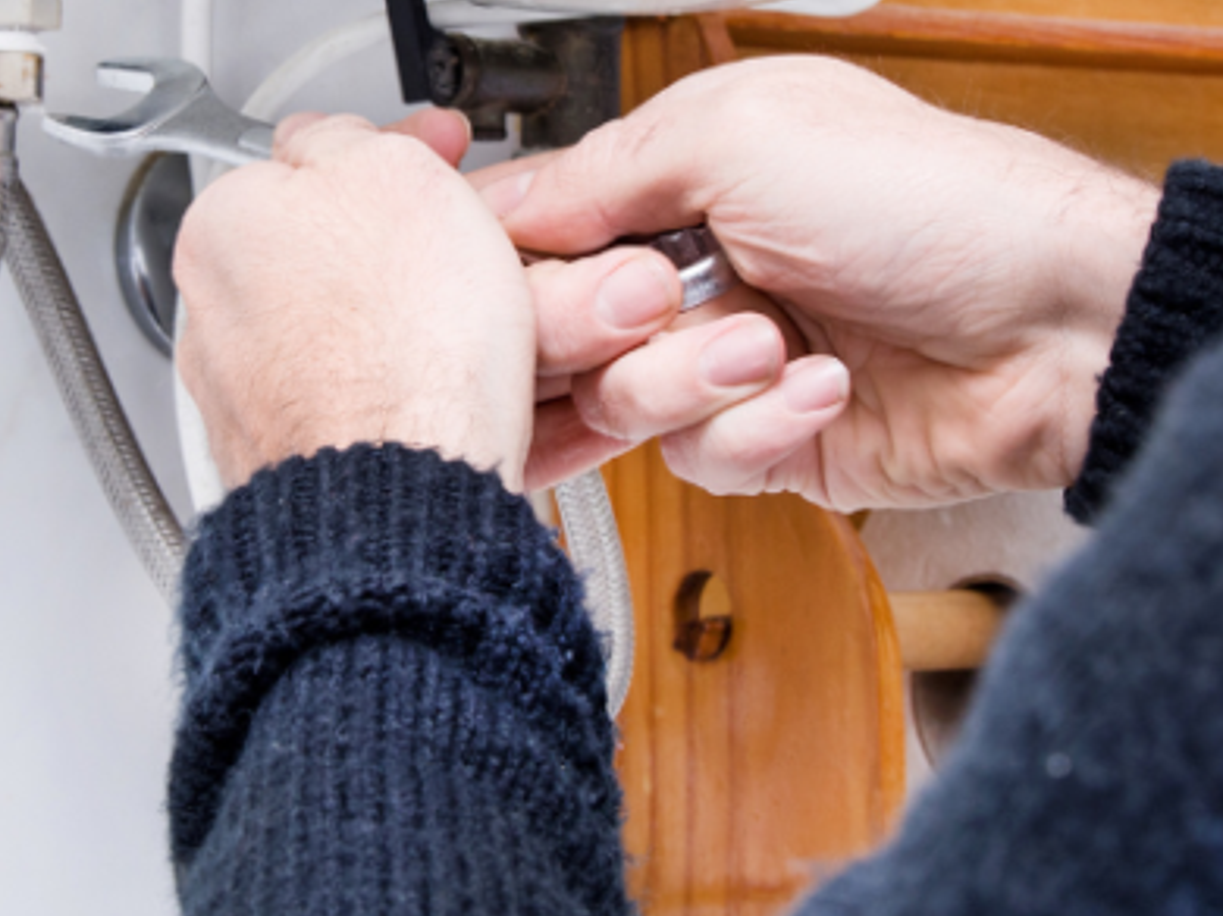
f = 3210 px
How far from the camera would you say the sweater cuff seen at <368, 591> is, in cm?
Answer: 63 cm
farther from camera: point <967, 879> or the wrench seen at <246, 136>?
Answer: the wrench seen at <246, 136>
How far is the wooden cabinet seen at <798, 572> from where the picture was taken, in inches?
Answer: 35 in
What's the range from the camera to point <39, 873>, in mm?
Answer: 928 mm
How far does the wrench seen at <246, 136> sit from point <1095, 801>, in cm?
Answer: 43 cm
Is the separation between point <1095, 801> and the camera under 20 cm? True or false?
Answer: false
